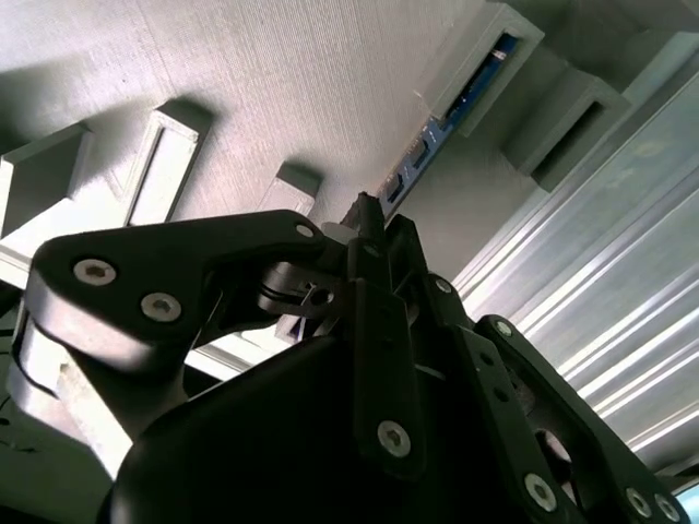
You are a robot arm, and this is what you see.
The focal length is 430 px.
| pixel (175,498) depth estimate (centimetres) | 5.3 |
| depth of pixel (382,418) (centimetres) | 7.0 |
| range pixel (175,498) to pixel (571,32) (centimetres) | 16.6 |
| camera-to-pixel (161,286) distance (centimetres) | 7.8 |
